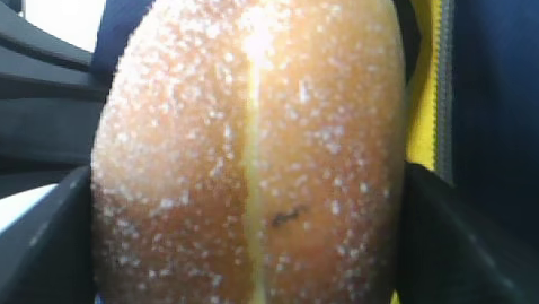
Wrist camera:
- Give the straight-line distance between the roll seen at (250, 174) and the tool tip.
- 3 cm
